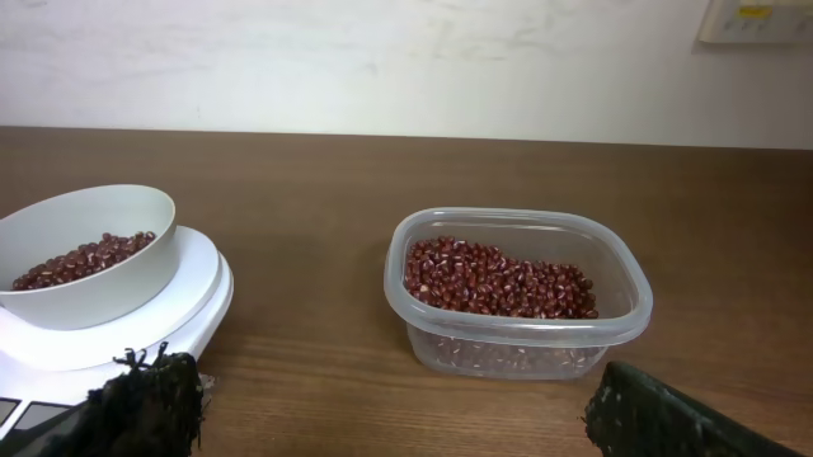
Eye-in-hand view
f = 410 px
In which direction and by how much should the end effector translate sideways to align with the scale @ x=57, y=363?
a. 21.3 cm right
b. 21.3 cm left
b. 21.3 cm left
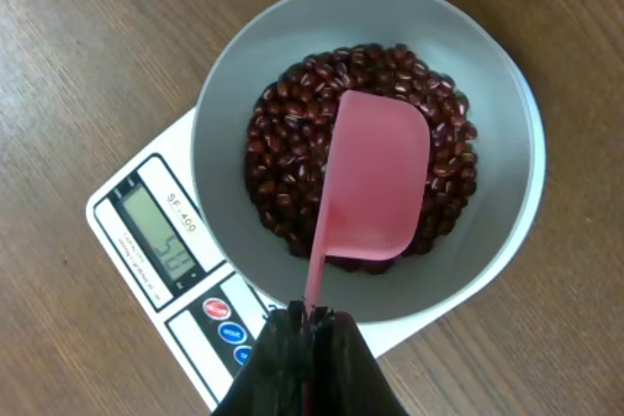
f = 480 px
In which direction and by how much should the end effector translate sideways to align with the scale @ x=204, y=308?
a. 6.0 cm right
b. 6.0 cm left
b. 6.0 cm left
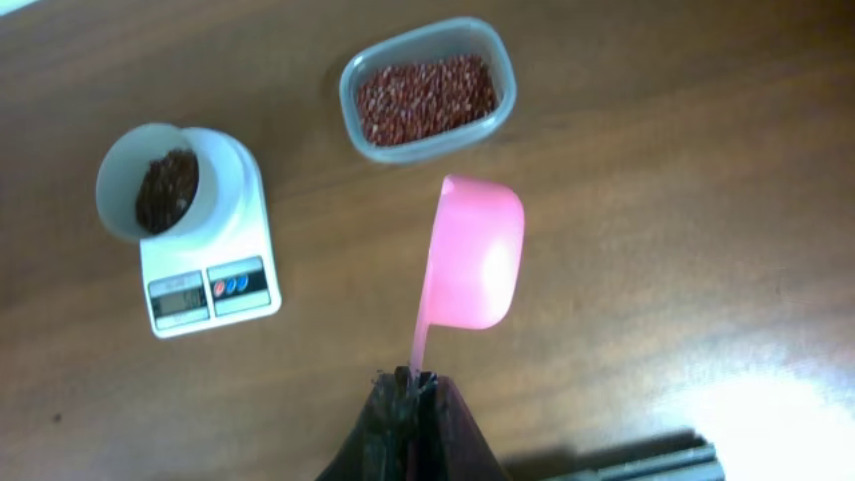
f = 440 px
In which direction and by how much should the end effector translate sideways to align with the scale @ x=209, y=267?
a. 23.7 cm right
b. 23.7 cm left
b. 23.7 cm left
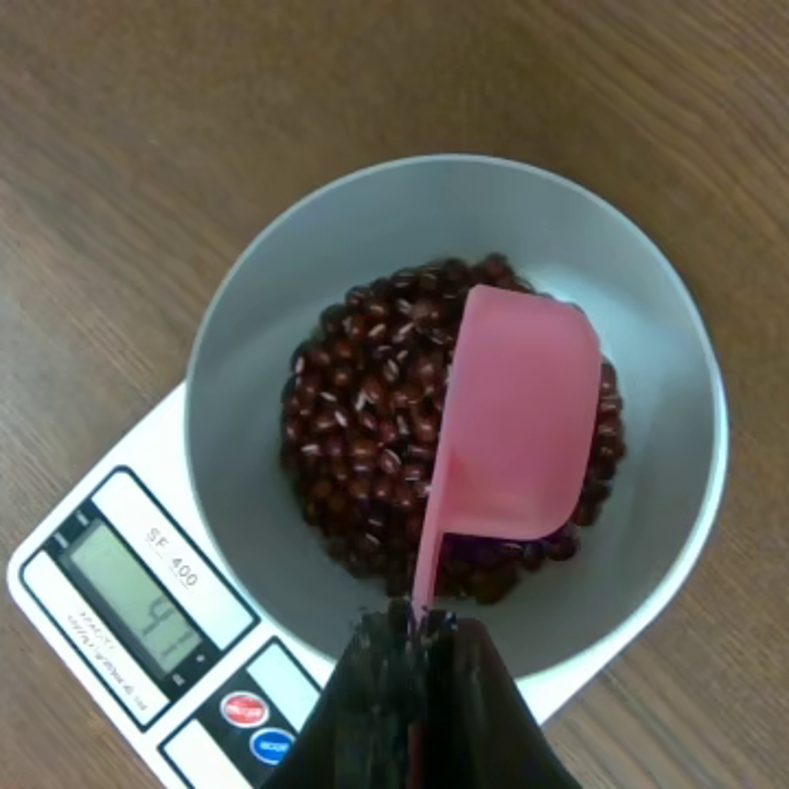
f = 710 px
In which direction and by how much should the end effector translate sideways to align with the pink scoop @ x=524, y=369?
1.4 cm right
